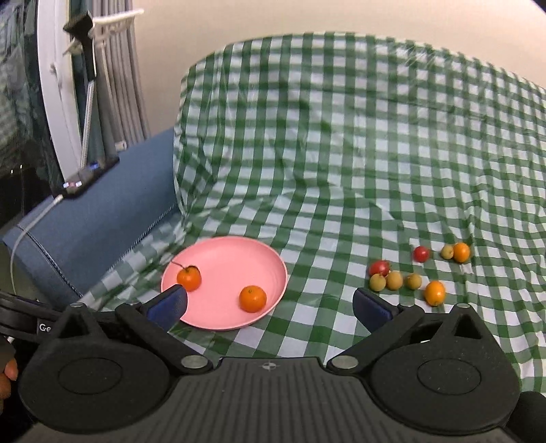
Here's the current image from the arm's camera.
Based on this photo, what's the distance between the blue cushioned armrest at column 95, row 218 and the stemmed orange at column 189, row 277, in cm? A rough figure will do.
19 centimeters
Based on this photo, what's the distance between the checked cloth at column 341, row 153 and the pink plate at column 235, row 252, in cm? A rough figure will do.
38 centimeters
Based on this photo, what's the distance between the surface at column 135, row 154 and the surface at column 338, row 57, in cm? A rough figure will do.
58 centimeters
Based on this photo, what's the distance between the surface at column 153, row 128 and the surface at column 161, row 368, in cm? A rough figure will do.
122 centimeters
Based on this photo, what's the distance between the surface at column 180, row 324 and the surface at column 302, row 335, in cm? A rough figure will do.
17 centimeters
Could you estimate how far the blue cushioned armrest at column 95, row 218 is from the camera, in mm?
347 millimeters
